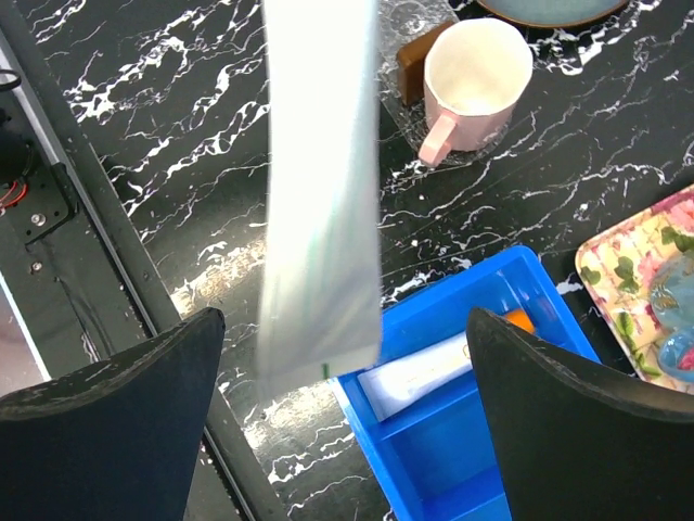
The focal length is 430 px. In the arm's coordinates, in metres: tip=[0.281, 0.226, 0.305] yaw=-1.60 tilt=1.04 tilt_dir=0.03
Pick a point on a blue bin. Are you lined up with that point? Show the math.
Blue bin: at (429, 455)
Going straight down, the gripper lands at: (346, 320)
Gap right in the image ≈ 0.045 m
Gap up in the image ≈ -0.120 m
Image right, in the arm's axes = (cos(yaw), sin(yaw)) = (cos(-1.60), sin(-1.60)) = (-0.029, -1.000)
Image up, in the arm's axes = (-sin(yaw), cos(yaw)) = (1.000, -0.029)
Move = gap right × image right + gap up × image up = 0.045 × (-0.029, -1.000) + (-0.120) × (1.000, -0.029) = (-0.121, -0.042) m
Target = tip + move = (0.281, 0.226) + (-0.121, -0.042) = (0.160, 0.184) m
Length of the move = √((-0.121)² + (-0.042)²) = 0.128 m
Lined up (within 0.02 m)? 0.128 ≥ 0.02, so no
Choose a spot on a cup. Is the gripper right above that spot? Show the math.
Cup: at (478, 65)
Going straight down, the gripper lands at: (346, 320)
Gap right in the image ≈ 0.092 m
Gap up in the image ≈ 0.221 m
Image right, in the arm's axes = (cos(yaw), sin(yaw)) = (cos(-1.60), sin(-1.60)) = (-0.029, -1.000)
Image up, in the arm's axes = (-sin(yaw), cos(yaw)) = (1.000, -0.029)
Move = gap right × image right + gap up × image up = 0.092 × (-0.029, -1.000) + 0.221 × (1.000, -0.029) = (0.218, -0.098) m
Target = tip + move = (0.281, 0.226) + (0.218, -0.098) = (0.499, 0.128) m
Length of the move = √(0.218² + (-0.098)²) = 0.239 m
Lined up (within 0.02 m)? 0.239 ≥ 0.02, so no
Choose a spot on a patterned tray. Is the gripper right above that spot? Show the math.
Patterned tray: at (618, 263)
Going straight down, the gripper lands at: (346, 320)
Gap right in the image ≈ 0.233 m
Gap up in the image ≈ 0.063 m
Image right, in the arm's axes = (cos(yaw), sin(yaw)) = (cos(-1.60), sin(-1.60)) = (-0.029, -1.000)
Image up, in the arm's axes = (-sin(yaw), cos(yaw)) = (1.000, -0.029)
Move = gap right × image right + gap up × image up = 0.233 × (-0.029, -1.000) + 0.063 × (1.000, -0.029) = (0.056, -0.235) m
Target = tip + move = (0.281, 0.226) + (0.056, -0.235) = (0.337, -0.009) m
Length of the move = √(0.056² + (-0.235)²) = 0.242 m
Lined up (within 0.02 m)? 0.242 ≥ 0.02, so no
